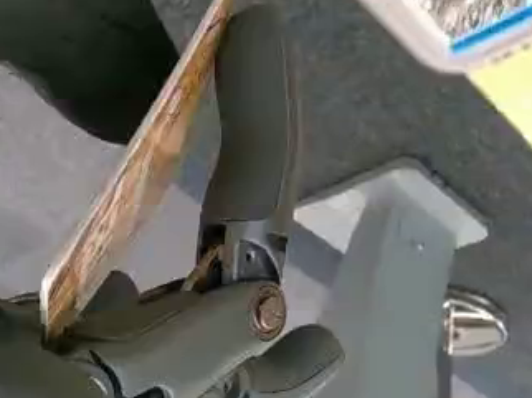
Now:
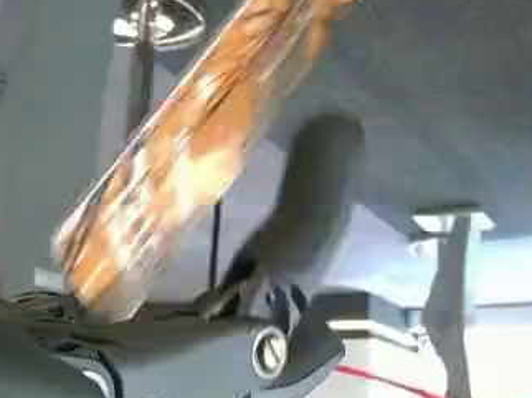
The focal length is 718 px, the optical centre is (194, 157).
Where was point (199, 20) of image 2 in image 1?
[499, 328]
